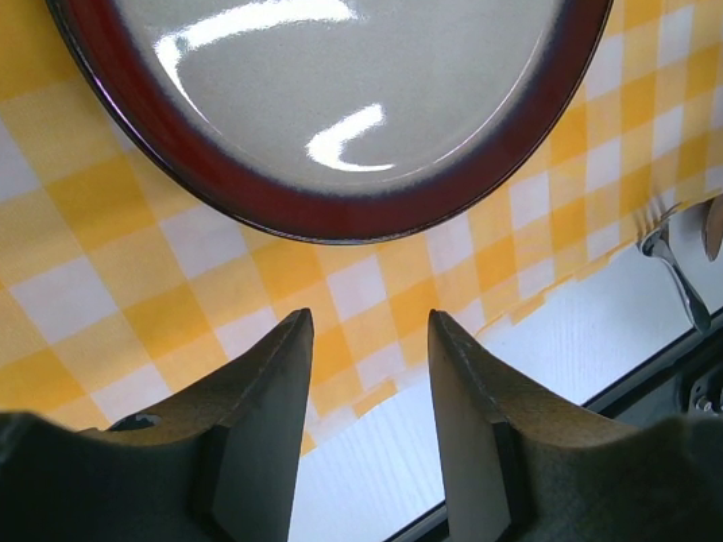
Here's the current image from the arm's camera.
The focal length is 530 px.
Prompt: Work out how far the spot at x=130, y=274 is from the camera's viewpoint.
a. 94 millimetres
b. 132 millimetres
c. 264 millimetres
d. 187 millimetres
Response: d. 187 millimetres

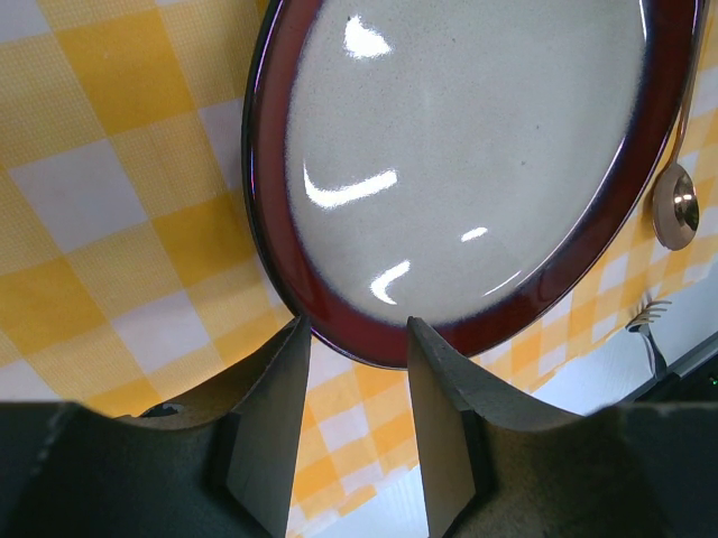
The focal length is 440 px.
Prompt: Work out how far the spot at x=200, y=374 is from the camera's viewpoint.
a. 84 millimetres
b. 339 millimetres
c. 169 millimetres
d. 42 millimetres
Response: c. 169 millimetres

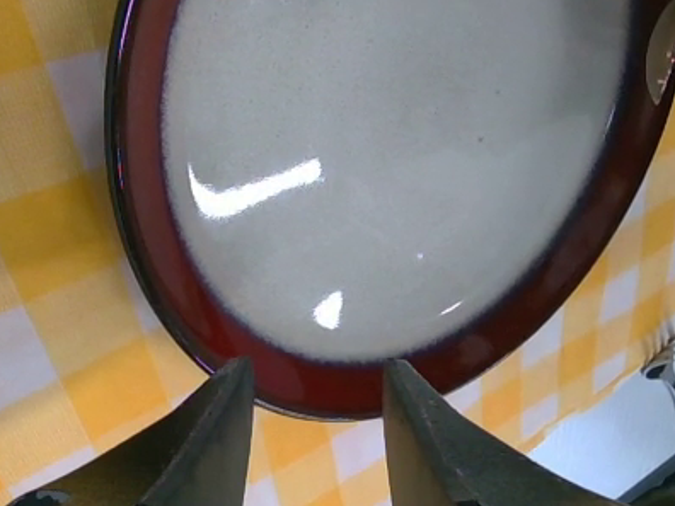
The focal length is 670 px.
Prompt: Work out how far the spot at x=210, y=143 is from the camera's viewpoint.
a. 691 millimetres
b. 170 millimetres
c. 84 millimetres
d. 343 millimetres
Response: b. 170 millimetres

